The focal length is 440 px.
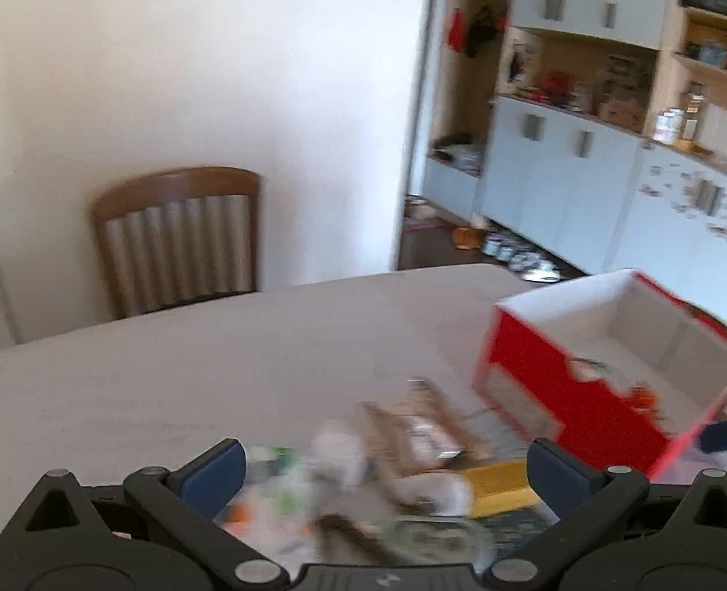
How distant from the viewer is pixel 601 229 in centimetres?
198.7

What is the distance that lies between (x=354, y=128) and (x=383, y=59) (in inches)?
9.21

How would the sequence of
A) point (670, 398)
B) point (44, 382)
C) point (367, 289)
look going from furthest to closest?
point (367, 289)
point (670, 398)
point (44, 382)

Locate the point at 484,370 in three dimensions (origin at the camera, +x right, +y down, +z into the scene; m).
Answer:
(0.122, 0.074, 0.424)

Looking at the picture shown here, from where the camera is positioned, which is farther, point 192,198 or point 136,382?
point 192,198

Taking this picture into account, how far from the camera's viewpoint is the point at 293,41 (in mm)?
1021

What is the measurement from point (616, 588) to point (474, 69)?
3355 millimetres

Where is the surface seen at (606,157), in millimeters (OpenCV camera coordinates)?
(1192, -719, 1871)

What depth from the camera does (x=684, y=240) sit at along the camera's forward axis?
158.3cm

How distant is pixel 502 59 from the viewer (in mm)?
2276

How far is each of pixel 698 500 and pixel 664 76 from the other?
223.2cm

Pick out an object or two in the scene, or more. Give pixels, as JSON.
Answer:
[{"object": "red box", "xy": [596, 370]}]

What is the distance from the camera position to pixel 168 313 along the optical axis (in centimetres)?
52.3

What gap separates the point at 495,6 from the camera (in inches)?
99.16

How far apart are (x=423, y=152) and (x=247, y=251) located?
2.267 meters

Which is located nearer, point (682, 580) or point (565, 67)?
point (682, 580)

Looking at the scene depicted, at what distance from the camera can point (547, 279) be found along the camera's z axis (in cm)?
232.9

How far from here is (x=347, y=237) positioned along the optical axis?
1438 millimetres
